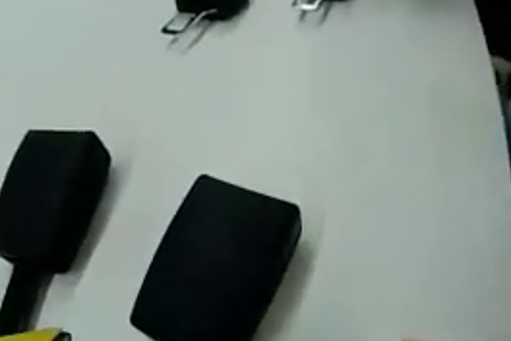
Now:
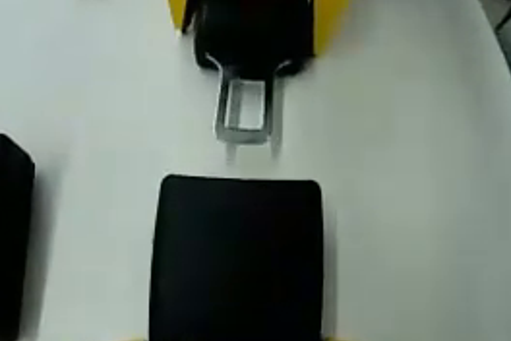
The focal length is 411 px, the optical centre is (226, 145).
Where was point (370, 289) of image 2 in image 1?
[339, 287]
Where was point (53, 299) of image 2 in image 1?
[101, 251]
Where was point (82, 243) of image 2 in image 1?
[133, 217]
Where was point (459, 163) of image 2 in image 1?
[442, 206]
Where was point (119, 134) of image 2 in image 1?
[177, 148]
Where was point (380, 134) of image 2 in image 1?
[377, 175]
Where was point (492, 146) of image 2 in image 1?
[478, 196]
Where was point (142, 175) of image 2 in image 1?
[187, 178]
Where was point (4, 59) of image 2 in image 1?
[102, 83]
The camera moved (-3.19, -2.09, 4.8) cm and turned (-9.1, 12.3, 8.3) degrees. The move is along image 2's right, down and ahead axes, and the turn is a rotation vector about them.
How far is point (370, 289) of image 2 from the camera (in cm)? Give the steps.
In image 1: (339, 287)
Lens distortion: too large to triangulate
Estimated depth ≈ 12.9 cm
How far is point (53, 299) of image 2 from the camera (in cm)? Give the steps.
In image 1: (101, 251)
Lens distortion: too large to triangulate
Estimated depth ≈ 12.8 cm
